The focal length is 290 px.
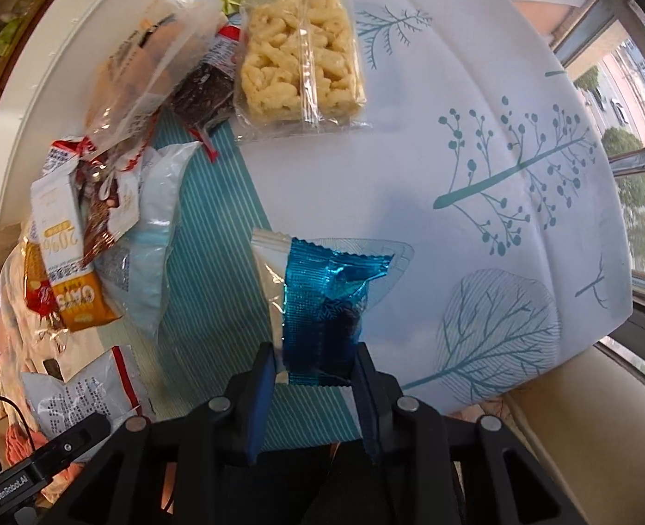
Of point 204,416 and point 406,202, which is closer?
point 204,416

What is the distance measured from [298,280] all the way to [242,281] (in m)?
0.08

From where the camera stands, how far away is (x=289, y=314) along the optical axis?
0.10 m

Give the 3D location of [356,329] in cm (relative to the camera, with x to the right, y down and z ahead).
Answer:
(1.3, 2.5, 10.2)

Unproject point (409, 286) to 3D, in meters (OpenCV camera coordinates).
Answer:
(0.047, 0.013, 0.148)

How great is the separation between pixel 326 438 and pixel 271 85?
218mm

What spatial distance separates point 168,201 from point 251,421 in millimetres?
134

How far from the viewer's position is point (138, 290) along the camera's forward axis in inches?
6.04

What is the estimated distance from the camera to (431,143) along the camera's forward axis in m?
0.14

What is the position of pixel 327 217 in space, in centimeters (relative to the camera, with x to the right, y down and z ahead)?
(0.3, -2.5, 15.3)

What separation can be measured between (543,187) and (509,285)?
0.202 ft

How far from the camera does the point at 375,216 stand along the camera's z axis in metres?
0.15

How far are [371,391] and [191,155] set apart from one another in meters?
0.15

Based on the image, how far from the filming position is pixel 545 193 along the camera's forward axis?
12.2cm

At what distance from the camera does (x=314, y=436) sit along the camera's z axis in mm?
174

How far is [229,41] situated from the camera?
0.486 ft

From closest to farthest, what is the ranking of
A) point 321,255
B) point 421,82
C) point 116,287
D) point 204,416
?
point 204,416 → point 321,255 → point 421,82 → point 116,287

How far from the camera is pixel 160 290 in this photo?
16.0 cm

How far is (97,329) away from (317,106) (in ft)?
0.95

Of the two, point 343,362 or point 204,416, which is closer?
point 204,416

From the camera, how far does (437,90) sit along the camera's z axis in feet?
0.42

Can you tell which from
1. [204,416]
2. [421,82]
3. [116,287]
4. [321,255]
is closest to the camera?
[204,416]

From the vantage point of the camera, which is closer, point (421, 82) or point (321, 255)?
point (321, 255)
